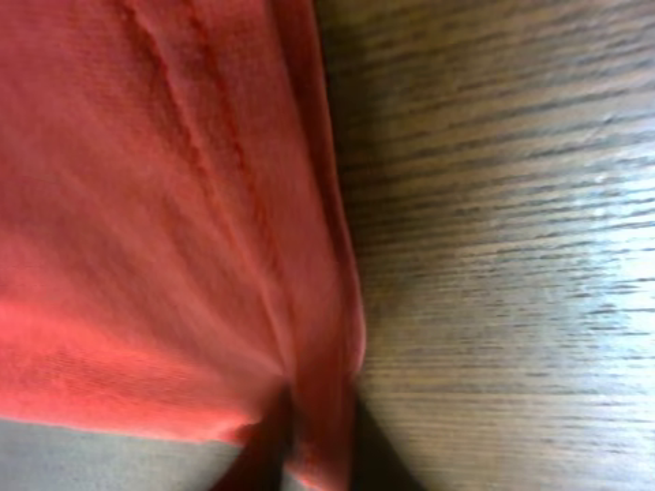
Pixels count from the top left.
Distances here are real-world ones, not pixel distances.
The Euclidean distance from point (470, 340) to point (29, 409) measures 131 mm.
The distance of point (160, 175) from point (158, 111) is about 11 mm.
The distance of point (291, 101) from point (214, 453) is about 52 mm.
